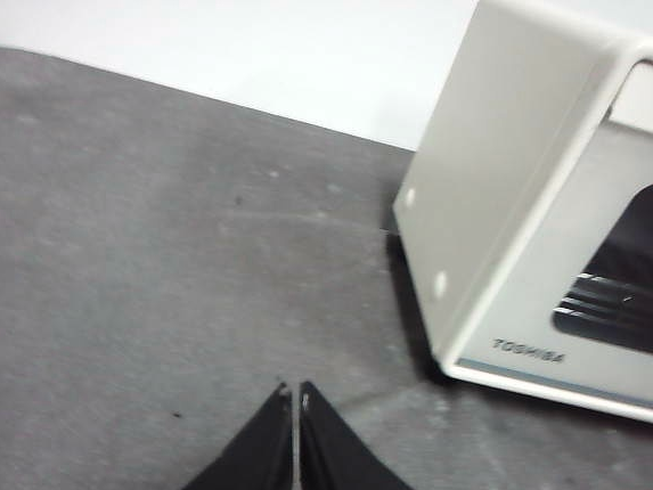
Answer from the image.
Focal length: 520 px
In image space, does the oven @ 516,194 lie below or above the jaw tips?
above
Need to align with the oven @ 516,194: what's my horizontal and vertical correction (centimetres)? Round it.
10 right; 2 up
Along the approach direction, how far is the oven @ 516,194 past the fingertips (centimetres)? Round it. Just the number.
14
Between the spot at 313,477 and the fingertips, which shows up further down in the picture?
the spot at 313,477
